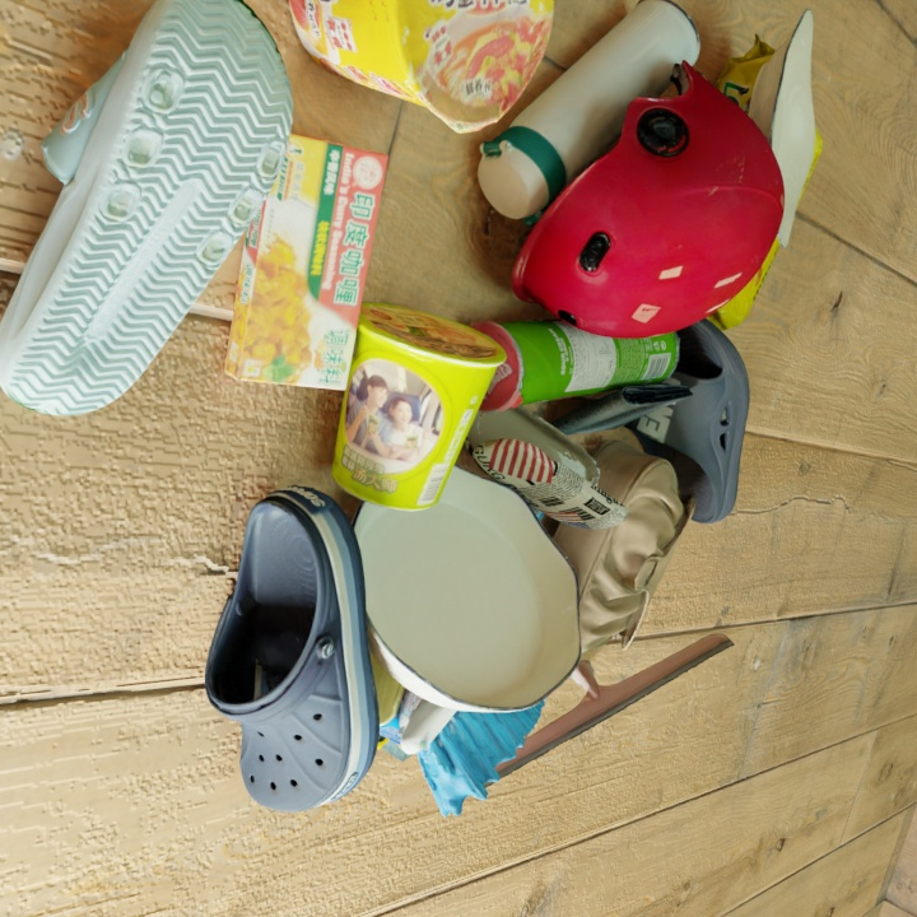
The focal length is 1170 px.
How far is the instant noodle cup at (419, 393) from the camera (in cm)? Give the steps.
Edges: (437, 315), (390, 507)
Real size ≈ 13.9 cm
Size in pixels = √((437 − 390)² + (507 − 315)²) = 198 px
Depth = focal length × real size ÷ size in pixels = 1170 × 13.9 ÷ 198 = 82.1 cm
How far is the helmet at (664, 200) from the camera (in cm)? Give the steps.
Edges: (745, 110), (573, 326)
Real size ≈ 21.7 cm
Size in pixels = √((745 − 573)² + (326 − 110)²) = 276 px
Depth = focal length × real size ÷ size in pixels = 1170 × 21.7 ÷ 276 = 92.0 cm
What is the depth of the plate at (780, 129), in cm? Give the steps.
Edges: (810, 11), (784, 247)
Real size ≈ 20.7 cm
Size in pixels = √((810 − 784)² + (247 − 11)²) = 237 px
Depth = focal length × real size ÷ size in pixels = 1170 × 20.7 ÷ 237 = 102.2 cm
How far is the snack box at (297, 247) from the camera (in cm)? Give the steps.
Edges: (326, 141), (280, 384)
Real size ≈ 15.7 cm
Size in pixels = √((326 − 280)² + (384 − 141)²) = 247 px
Depth = focal length × real size ÷ size in pixels = 1170 × 15.7 ÷ 247 = 74.4 cm
